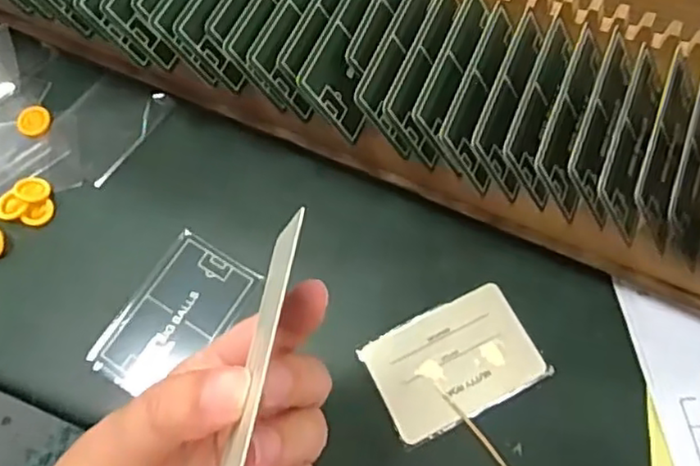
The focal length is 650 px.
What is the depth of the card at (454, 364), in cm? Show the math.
Edges: (382, 402), (524, 328)
Physical size ≈ 8.5 cm
Size in the image = √((524 - 382)² + (402 - 328)²) = 160 px
Distance from the camera = focal length × physical size / size in the image = 650 × 8.5 / 160 = 34.5 cm
